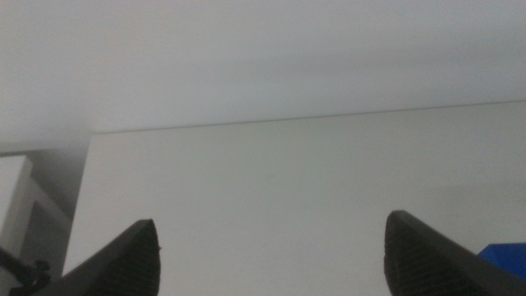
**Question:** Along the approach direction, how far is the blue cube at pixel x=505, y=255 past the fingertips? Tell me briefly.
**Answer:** Looks like 20.6 centimeters.

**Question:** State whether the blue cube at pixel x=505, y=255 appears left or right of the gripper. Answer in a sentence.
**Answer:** I'd say right.

